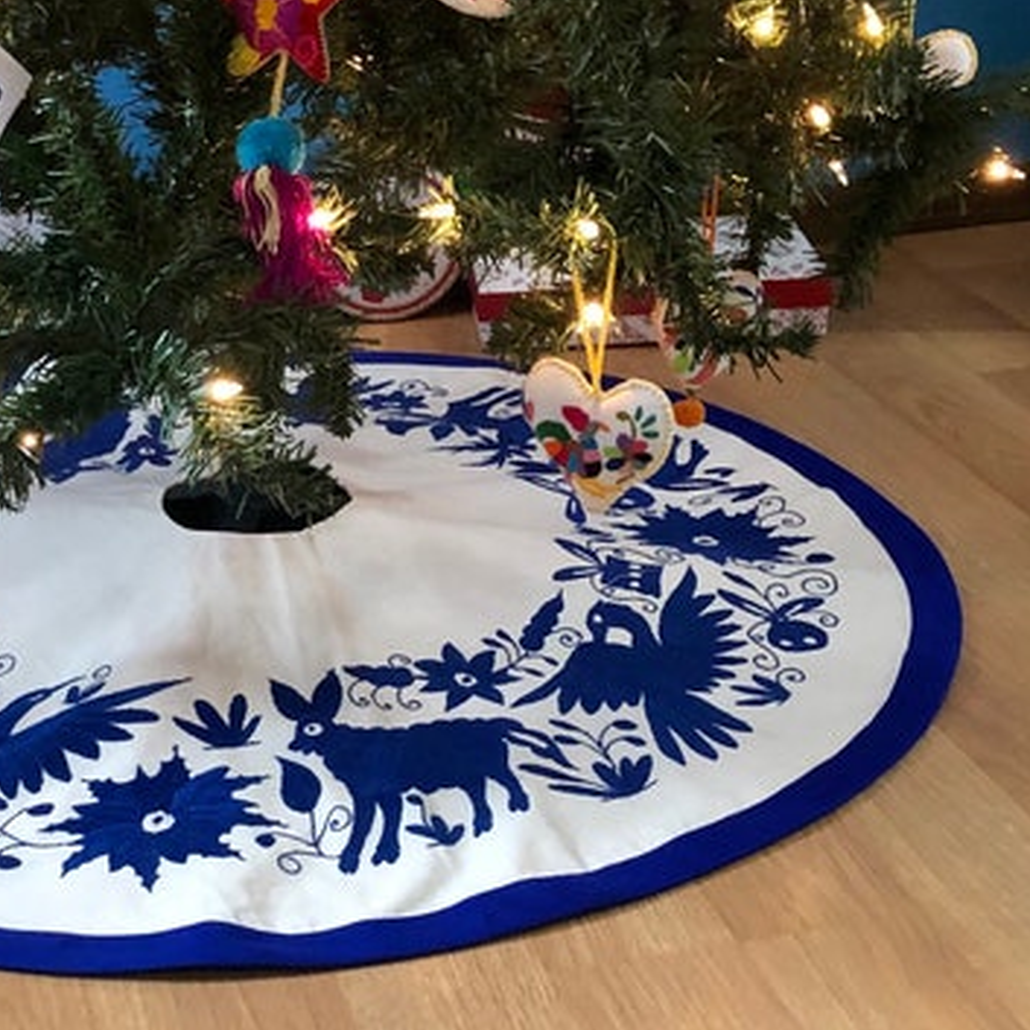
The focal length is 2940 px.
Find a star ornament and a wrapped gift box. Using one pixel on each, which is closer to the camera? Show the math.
Star ornament: pixel (281, 4), depth ≈ 150.8 cm
Wrapped gift box: pixel (634, 310), depth ≈ 216.2 cm
Compare the depths: 150.8 < 216.2
Answer: star ornament
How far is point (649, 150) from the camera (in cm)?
153.2
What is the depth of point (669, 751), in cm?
162.9
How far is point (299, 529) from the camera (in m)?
1.836
